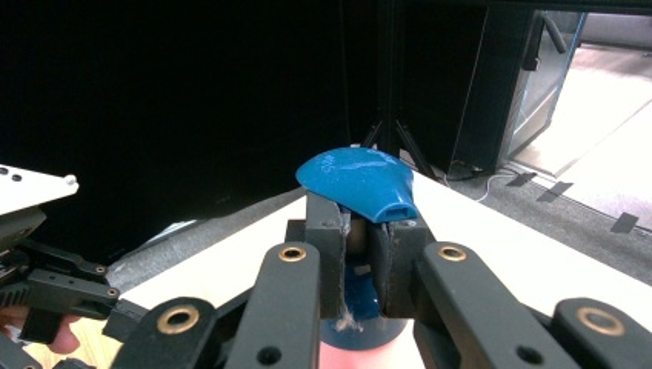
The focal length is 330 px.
Query: Which lies at a shorter distance from the camera: pixel (x=414, y=143) or pixel (x=237, y=117)?
Result: pixel (x=237, y=117)
Query: From the camera, how far is pixel (x=236, y=177)? Answer in cm. No need to be exact. Leave out the unit.
Result: 120
Query: From this vantage point, how far off is pixel (x=96, y=77)? Answer in cm. No need to be exact. Leave out the unit.
Result: 83
Query: Please tell me the depth of pixel (x=452, y=219) as seen from the camera. Answer in cm. No need to be exact. Leave out the unit.
Result: 43
Query: Pixel (x=406, y=80) is how far from the camera? Answer in cm. No need to be exact. Leave out the unit.
Result: 133
Query: Say the depth of pixel (x=174, y=188). Answer in cm. No need to be exact. Leave out the unit.
Result: 109
Query: Say how far pixel (x=452, y=219) is from pixel (x=236, y=177). Answer in cm. No need to be exact. Leave out the unit.
Result: 92
